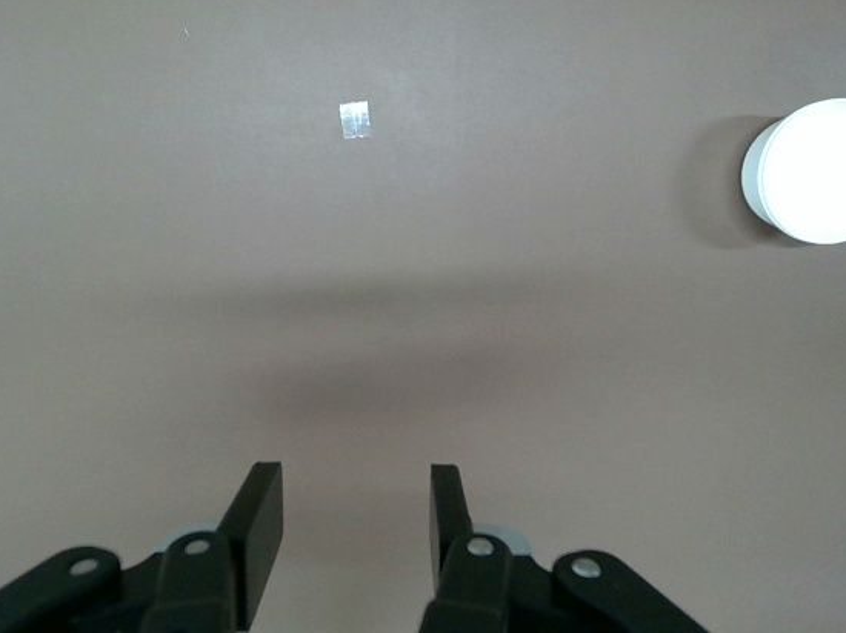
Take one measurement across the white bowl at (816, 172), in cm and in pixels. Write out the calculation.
Real span ~ 11.5 cm
Edge pixels: (809, 105), (809, 243)
Apparent span = 243 - 105 = 138 px
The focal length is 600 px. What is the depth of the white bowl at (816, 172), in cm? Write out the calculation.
Depth = focal length * real span / apparent span = 600 * 11.5 / 138 = 50.0 cm
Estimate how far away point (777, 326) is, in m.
0.558
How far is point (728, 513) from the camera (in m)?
0.584
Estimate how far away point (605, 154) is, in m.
0.530
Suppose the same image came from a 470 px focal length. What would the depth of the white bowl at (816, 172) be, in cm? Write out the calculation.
Depth = focal length * real span / apparent span = 470 * 11.5 / 138 = 39.2 cm
